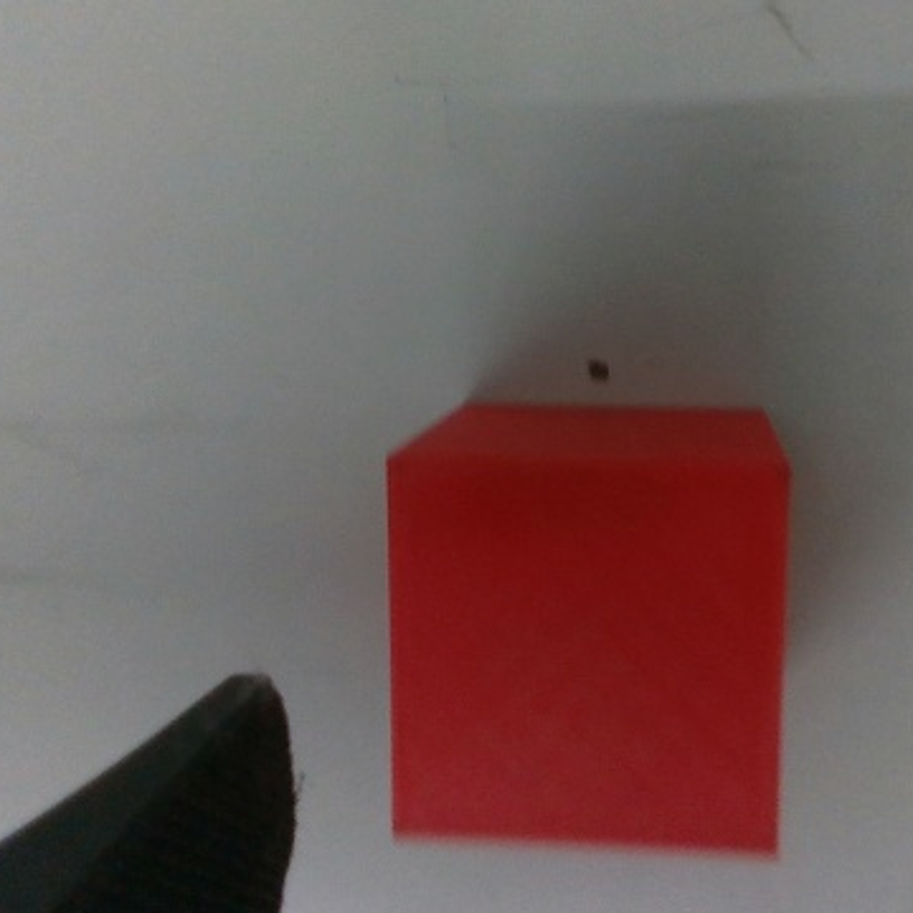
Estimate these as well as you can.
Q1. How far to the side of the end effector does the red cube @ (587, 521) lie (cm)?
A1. Left: 0.4 centimetres.

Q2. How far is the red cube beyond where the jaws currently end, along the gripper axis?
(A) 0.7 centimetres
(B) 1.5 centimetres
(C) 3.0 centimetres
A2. C

